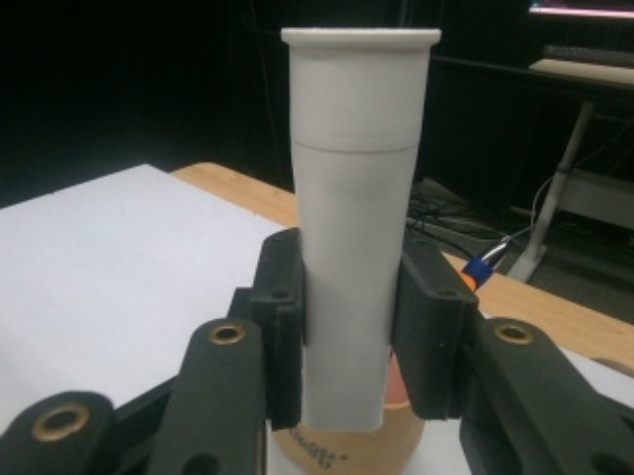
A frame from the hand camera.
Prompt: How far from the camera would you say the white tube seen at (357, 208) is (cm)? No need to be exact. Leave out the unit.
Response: 7

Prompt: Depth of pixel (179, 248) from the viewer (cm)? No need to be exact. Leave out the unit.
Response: 40

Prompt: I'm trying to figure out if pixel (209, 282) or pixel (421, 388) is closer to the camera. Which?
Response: pixel (421, 388)

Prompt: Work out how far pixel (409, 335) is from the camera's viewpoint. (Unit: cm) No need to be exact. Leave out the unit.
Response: 8

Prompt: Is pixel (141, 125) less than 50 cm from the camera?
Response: no

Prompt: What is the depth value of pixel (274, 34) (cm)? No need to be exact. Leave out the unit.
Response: 129

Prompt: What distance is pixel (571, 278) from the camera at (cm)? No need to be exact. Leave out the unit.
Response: 160

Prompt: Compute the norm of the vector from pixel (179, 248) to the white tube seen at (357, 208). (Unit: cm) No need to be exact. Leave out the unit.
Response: 35

